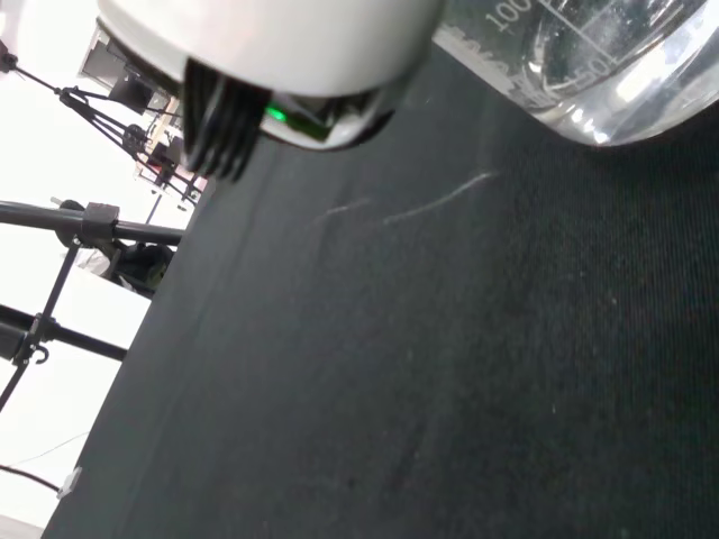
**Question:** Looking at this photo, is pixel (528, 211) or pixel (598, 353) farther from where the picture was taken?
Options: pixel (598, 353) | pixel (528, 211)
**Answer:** pixel (528, 211)

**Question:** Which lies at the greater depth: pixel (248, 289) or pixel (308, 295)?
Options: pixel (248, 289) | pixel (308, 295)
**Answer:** pixel (248, 289)

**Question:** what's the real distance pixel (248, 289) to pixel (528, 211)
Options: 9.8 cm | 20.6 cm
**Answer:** 20.6 cm

